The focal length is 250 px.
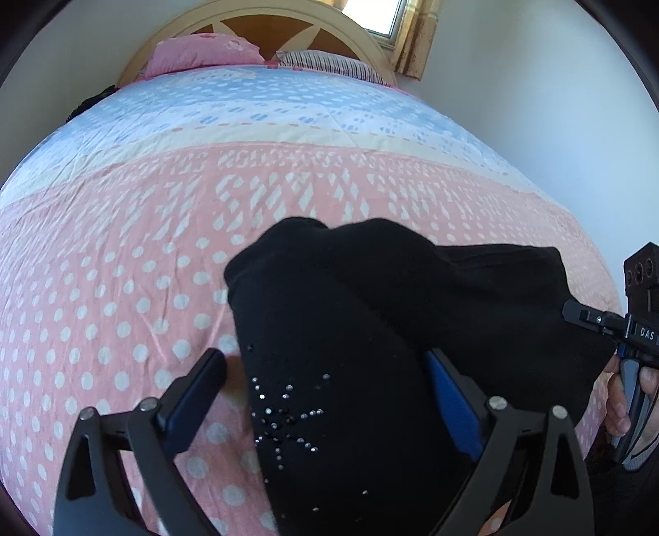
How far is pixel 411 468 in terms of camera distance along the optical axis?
7.1cm

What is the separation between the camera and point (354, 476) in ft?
0.222

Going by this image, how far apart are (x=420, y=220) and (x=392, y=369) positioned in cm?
16.4

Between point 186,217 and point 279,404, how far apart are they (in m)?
0.150

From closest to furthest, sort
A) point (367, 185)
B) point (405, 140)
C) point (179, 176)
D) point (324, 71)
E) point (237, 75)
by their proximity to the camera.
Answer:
point (179, 176)
point (367, 185)
point (405, 140)
point (237, 75)
point (324, 71)

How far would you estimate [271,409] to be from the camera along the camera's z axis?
3.37 inches

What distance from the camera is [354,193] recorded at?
221 mm

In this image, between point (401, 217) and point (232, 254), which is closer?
point (232, 254)

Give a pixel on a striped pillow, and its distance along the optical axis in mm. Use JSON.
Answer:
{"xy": [329, 66], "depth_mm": 1004}

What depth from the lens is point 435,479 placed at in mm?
70

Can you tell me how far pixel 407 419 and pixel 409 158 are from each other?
1.127 ft

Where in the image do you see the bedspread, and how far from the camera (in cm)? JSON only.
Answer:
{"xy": [123, 256], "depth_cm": 13.4}

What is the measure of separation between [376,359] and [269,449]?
0.182ft

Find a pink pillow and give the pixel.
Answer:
[197, 54]

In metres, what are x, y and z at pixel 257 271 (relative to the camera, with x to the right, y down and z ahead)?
(-0.032, -0.005, 0.120)

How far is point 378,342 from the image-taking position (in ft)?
0.327

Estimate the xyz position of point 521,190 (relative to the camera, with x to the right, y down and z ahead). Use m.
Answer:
(0.472, -0.214, 0.426)

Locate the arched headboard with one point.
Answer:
[263,20]

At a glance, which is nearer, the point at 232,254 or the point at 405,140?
the point at 232,254

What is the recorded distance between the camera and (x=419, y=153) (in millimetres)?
342

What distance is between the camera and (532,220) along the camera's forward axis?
304 millimetres
